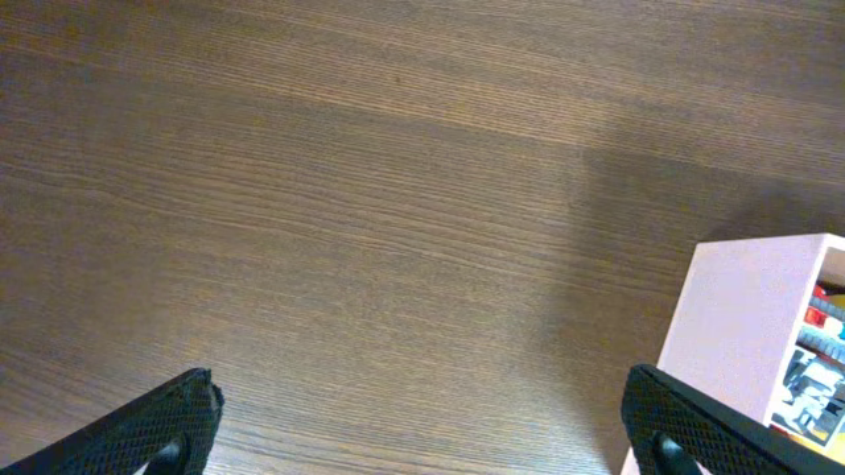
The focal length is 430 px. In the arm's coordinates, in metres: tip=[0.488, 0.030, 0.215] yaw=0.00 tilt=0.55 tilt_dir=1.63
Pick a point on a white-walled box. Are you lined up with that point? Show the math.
White-walled box: pixel (753, 276)
Going straight down, the gripper lands at: (433, 311)
Offset right in the image ~ 0.189 m
Offset up in the image ~ 0.028 m
Image right, in the arm's axes = (cos(yaw), sin(yaw)) = (cos(0.00), sin(0.00)) = (1.000, 0.000)
Image up, in the arm's axes = (-sin(yaw), cos(yaw)) = (0.000, 1.000)
Move = offset right * image right + offset up * image up = 0.189 * (1.000, 0.000) + 0.028 * (0.000, 1.000) = (0.189, 0.028) m
New position = tip + move = (0.488, 0.030) + (0.189, 0.028) = (0.677, 0.058) m
Length of the move = sqrt(0.189**2 + 0.028**2) = 0.191 m
Lined up (within 0.02 m)? 0.191 >= 0.02, so no
